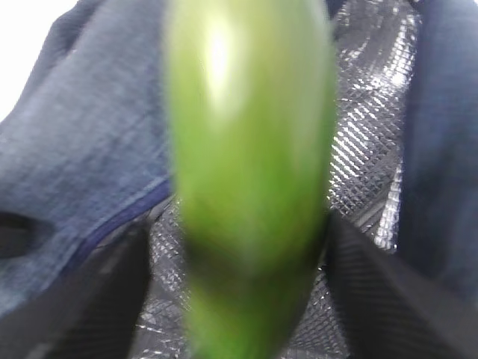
In image space from the wrist cam, does the gripper go up or down toward the cucumber @ [250, 172]?
up
